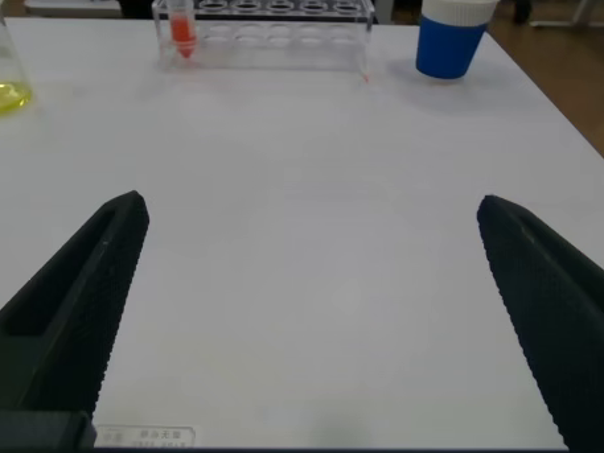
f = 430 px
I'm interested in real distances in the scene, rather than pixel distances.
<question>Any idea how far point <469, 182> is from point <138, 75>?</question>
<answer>376 millimetres</answer>
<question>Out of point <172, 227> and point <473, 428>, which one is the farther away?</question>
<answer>Point <172, 227></answer>
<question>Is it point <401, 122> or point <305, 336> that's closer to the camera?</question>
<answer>Point <305, 336></answer>
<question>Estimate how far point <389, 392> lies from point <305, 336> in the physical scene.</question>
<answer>55 millimetres</answer>
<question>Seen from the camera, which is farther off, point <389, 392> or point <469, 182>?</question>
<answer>Point <469, 182></answer>
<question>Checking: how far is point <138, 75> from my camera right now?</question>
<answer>485 millimetres</answer>
